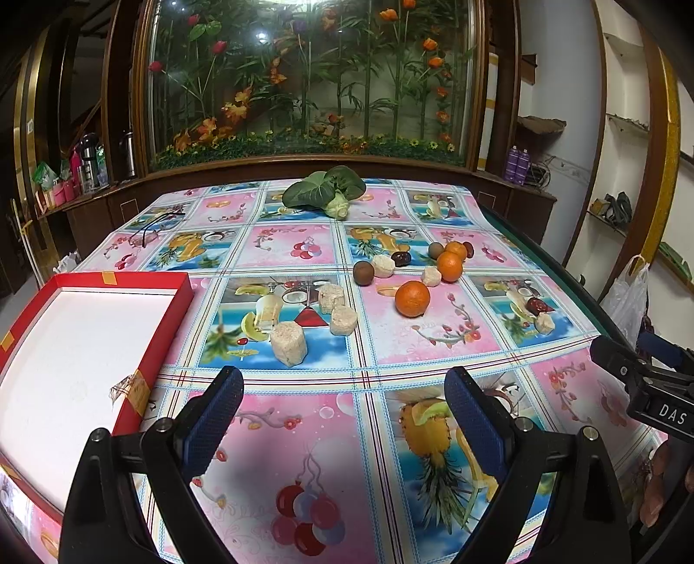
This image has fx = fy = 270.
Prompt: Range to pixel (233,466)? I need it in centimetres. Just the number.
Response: 12.5

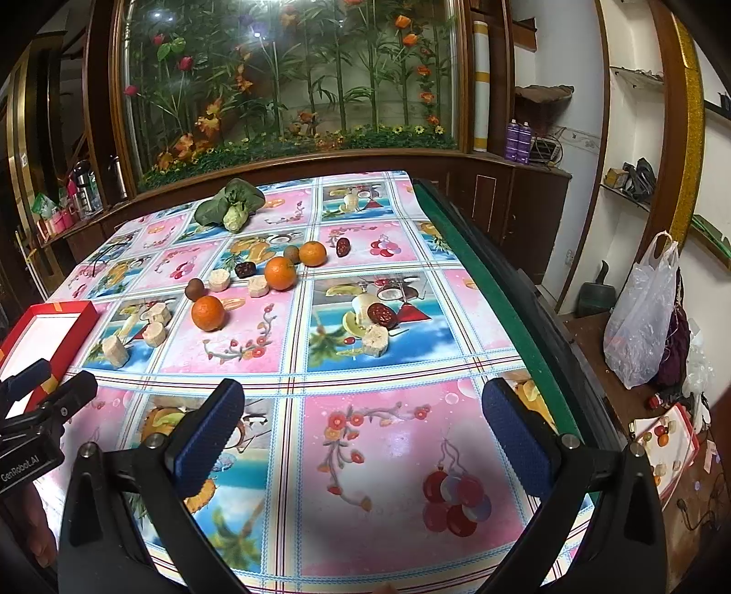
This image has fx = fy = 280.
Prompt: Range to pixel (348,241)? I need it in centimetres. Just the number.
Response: 34.9

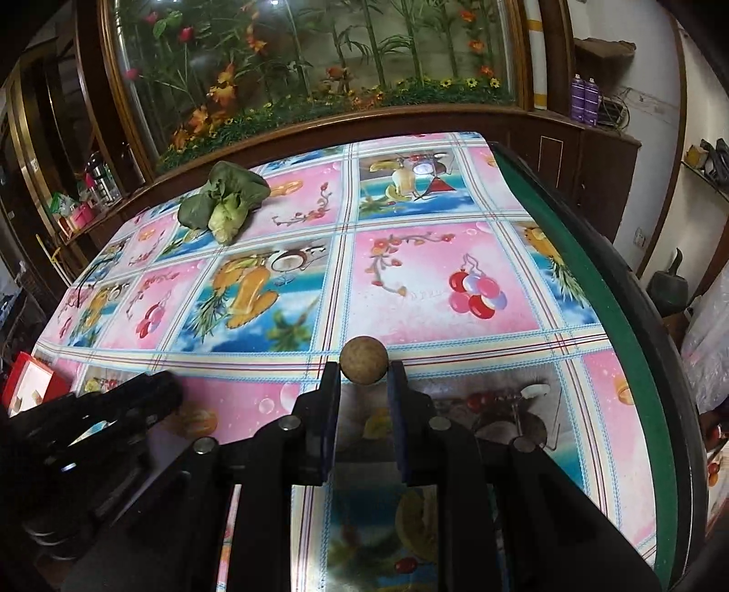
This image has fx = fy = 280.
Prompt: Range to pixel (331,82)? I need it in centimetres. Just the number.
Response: 84.9

